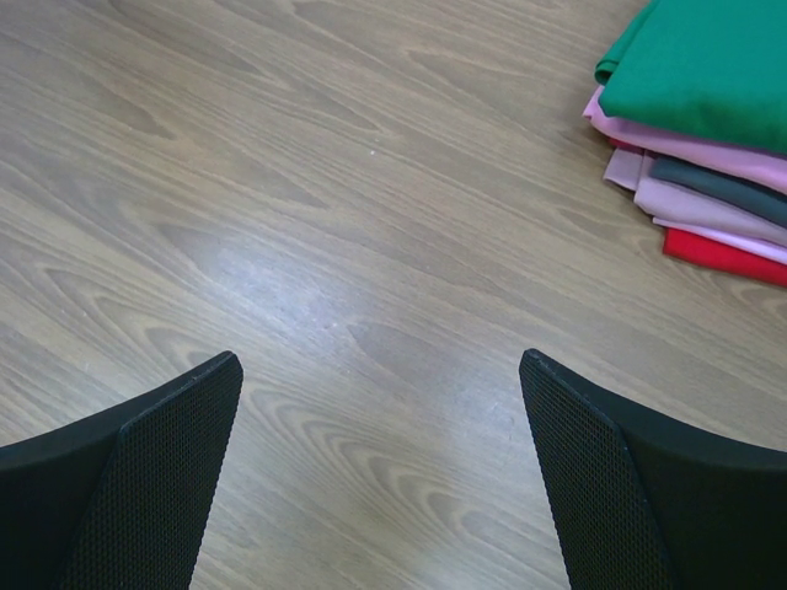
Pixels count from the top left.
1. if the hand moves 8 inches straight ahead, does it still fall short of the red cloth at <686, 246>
no
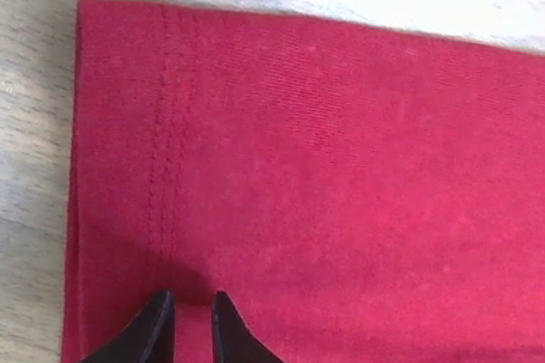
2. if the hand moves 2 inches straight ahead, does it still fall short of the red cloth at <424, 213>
no
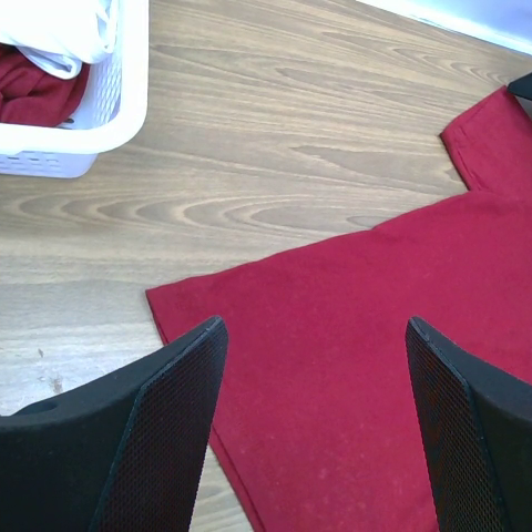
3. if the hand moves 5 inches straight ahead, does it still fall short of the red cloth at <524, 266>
yes
